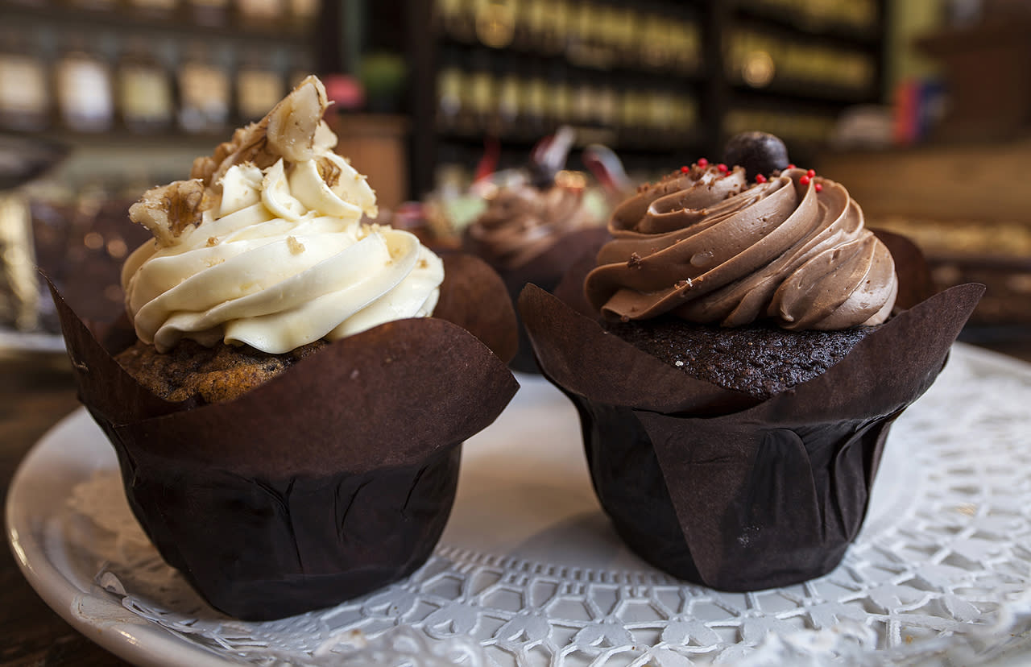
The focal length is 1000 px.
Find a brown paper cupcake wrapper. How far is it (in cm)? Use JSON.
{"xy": [309, 453], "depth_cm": 18.5}
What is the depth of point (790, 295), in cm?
21.4
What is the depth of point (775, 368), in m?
0.211
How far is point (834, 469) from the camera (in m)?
0.216
